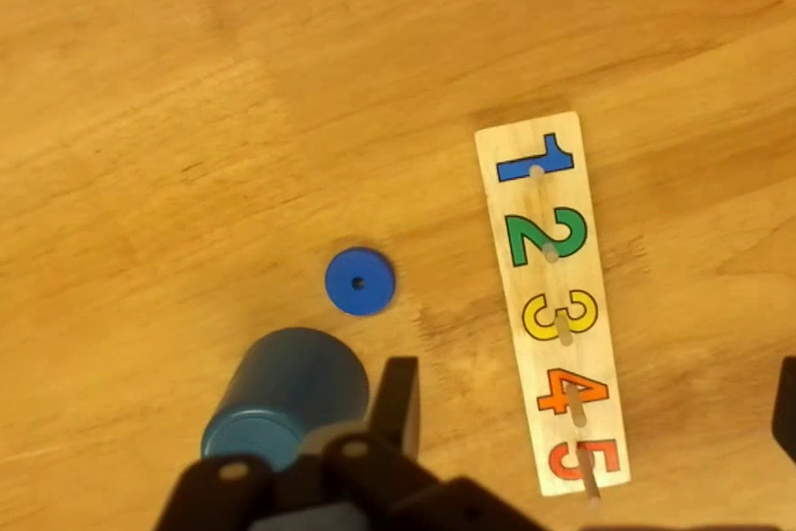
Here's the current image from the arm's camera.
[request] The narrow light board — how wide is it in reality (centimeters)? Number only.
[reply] 5.3
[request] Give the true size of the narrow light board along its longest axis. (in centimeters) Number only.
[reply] 19.0
